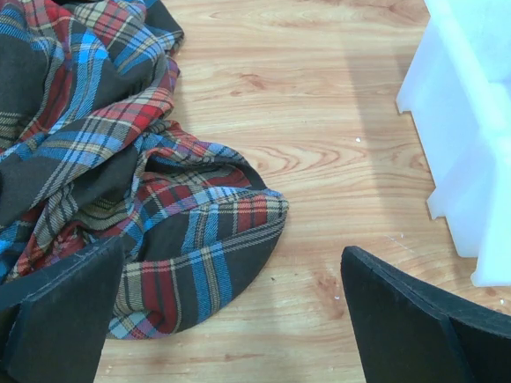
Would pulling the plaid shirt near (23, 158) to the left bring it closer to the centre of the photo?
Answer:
no
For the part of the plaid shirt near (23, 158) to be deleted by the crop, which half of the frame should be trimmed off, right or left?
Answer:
left
